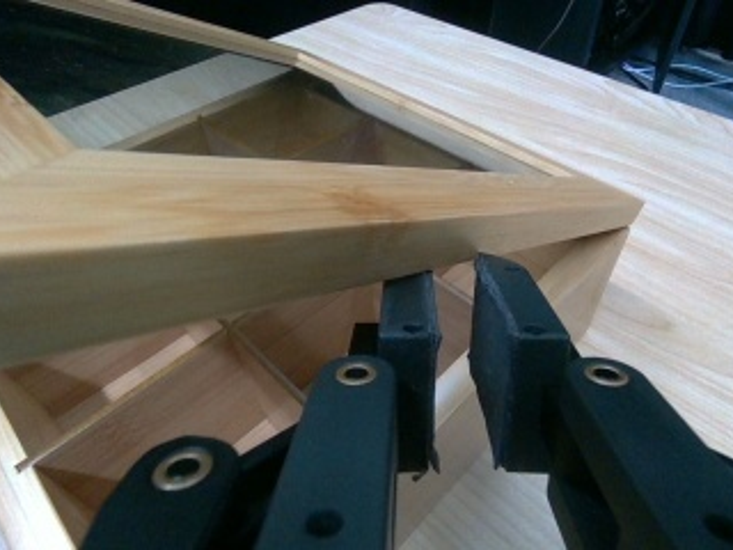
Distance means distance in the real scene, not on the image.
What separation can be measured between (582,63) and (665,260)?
1425mm

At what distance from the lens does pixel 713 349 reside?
0.244 meters

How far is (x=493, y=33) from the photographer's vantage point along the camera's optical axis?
1.419 m

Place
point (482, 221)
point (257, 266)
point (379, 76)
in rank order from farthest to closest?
1. point (379, 76)
2. point (482, 221)
3. point (257, 266)

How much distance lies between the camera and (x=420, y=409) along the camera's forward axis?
0.077 m

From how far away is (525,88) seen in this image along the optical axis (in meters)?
0.449

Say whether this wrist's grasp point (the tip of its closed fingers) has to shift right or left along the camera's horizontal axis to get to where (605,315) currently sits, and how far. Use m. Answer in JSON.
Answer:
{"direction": "right", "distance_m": 0.115}

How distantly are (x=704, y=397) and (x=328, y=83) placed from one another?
0.266 meters

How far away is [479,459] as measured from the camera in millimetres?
215

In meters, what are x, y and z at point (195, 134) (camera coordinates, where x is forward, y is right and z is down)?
(0.285, -0.095, -0.079)

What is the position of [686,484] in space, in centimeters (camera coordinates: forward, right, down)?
(4.9, 3.3, 2.2)

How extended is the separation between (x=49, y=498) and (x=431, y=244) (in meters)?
0.120

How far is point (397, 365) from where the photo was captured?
76 millimetres

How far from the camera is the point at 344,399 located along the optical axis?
66mm

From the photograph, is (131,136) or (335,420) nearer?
(335,420)

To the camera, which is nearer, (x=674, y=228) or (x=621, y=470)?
(x=621, y=470)

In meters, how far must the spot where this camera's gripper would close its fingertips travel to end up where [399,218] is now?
0.031

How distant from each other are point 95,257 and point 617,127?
0.430 metres

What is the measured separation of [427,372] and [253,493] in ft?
0.097

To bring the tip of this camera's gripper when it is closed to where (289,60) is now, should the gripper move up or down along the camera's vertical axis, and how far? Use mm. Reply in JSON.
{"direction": "up", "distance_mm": 138}

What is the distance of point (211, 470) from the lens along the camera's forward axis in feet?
0.191

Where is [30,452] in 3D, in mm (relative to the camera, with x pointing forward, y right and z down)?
(159, -102, 54)

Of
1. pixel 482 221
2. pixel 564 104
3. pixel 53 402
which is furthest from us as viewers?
pixel 564 104

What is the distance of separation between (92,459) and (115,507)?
13.6 centimetres

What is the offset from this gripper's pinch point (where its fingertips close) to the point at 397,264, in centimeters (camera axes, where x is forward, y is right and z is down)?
(-1.8, -1.1, -0.8)

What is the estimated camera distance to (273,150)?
322 mm

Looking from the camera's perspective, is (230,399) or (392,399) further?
(230,399)
